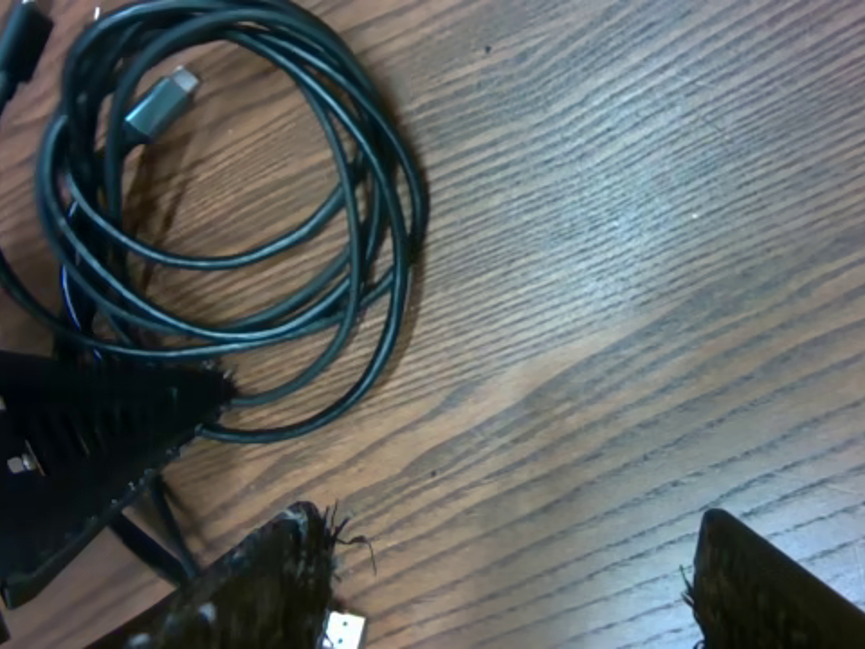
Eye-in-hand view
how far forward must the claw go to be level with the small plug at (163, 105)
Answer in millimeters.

roughly 142 millimeters

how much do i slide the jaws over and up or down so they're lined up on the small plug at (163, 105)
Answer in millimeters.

125 millimeters to the left; 56 millimeters up

